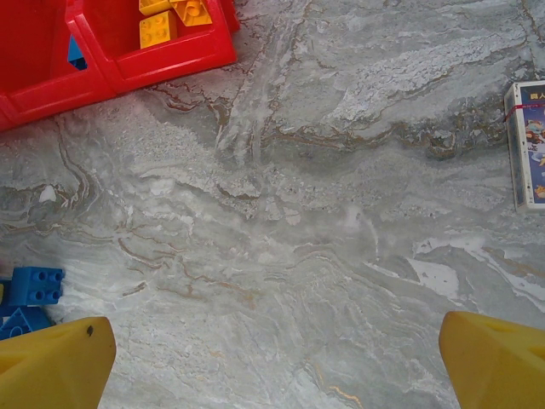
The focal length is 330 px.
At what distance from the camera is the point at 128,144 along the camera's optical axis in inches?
12.79

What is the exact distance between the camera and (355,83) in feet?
0.909

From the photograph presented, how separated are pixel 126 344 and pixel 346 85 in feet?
0.926

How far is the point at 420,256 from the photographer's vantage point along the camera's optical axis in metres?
0.231

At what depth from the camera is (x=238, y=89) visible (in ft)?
1.007

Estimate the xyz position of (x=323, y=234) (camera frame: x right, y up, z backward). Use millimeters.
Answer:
(37, -23, -252)

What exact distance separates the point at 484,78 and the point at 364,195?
5.01 inches

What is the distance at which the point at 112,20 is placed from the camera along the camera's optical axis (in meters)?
0.307

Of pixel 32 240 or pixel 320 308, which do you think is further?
pixel 32 240

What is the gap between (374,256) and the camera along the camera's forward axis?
0.783 feet

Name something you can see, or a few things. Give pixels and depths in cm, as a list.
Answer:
- small printed box (529, 144): 21.4 cm

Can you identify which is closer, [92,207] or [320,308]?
[320,308]

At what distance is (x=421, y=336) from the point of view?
0.716 feet

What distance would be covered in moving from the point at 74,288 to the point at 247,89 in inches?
9.45

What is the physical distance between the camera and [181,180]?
11.74 inches

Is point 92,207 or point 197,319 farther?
point 92,207

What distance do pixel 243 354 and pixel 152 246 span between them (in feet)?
0.392

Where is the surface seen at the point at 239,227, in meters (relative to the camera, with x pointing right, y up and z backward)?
(-0.028, -0.018, -0.272)
